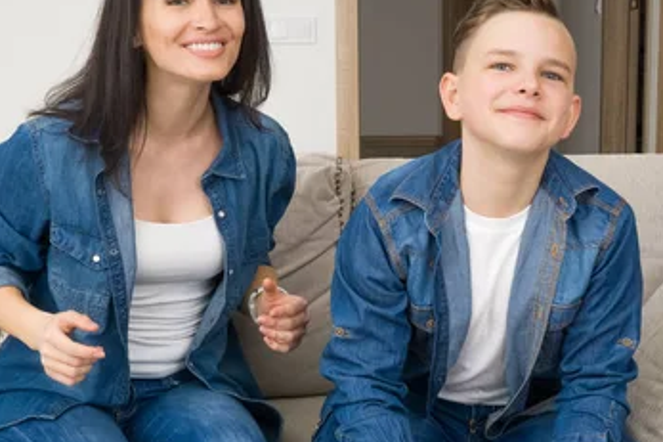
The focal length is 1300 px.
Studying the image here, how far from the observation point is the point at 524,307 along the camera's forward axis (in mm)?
1650

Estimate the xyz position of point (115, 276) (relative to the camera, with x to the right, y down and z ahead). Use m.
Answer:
(-0.29, 0.07, 1.74)

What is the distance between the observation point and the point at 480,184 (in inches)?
66.1

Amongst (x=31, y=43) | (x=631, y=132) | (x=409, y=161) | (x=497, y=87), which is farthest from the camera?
(x=631, y=132)

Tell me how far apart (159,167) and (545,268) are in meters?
0.56

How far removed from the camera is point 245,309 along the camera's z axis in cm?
196

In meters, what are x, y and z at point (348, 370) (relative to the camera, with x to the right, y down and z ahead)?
(0.02, 0.18, 1.61)

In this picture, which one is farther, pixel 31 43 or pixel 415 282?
pixel 31 43

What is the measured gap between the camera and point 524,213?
169cm

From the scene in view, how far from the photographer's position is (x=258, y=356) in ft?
6.90

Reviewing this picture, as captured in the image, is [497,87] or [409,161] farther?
[409,161]

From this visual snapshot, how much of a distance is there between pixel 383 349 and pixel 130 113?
18.9 inches

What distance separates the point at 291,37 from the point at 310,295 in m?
1.95

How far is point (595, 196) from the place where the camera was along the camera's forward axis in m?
1.69

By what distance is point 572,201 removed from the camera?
5.48 ft

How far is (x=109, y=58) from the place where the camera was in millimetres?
1762

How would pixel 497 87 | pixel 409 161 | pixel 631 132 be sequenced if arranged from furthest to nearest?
1. pixel 631 132
2. pixel 409 161
3. pixel 497 87

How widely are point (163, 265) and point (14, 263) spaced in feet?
0.66

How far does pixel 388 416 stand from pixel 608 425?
0.27 meters

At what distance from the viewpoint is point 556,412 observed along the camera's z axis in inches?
66.8

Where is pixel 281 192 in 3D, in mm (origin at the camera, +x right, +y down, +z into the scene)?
(-74, -43, 1943)

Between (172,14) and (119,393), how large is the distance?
51cm
